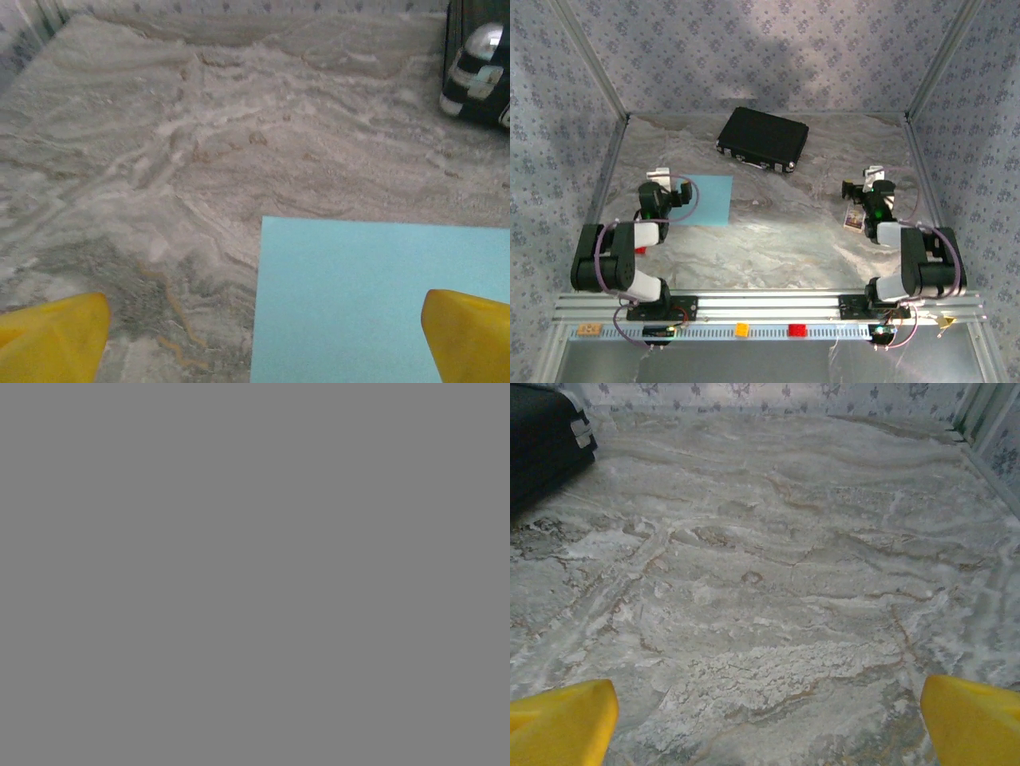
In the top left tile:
[request] Report the distance the midpoint seen at (263, 343) lies ahead of the fingertips along the gripper's heading. Round it.
[reply] 4 cm
[request] Find the gripper-frame vertical offset from the pointing axis to the midpoint seen at (263, 343). Round it.
[reply] 6 cm down
